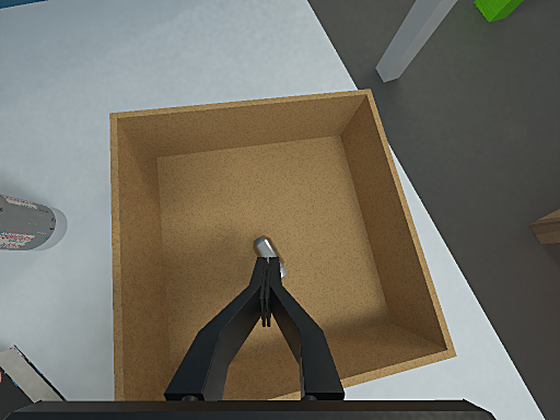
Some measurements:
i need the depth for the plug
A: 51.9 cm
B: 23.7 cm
B
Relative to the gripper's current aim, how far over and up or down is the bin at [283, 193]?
Right 1.1 cm and up 0.0 cm
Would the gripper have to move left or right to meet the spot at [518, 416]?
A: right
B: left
A
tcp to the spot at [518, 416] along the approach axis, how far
1.6 cm
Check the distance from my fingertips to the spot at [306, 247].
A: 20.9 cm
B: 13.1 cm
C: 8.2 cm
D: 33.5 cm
B
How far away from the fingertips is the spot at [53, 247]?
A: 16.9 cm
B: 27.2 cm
B
